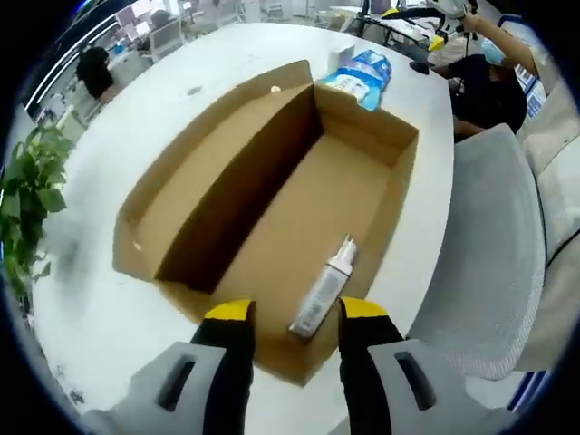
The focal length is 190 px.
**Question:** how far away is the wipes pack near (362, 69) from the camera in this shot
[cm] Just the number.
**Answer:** 31.9

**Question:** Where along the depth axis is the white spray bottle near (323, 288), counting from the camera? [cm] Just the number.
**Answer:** 18.2

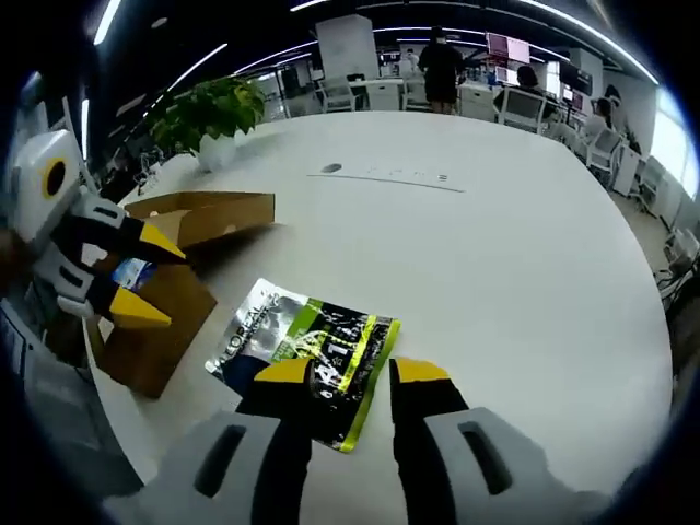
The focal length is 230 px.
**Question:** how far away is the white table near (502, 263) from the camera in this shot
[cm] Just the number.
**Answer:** 21.9

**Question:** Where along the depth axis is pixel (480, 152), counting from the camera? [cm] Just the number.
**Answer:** 42.7

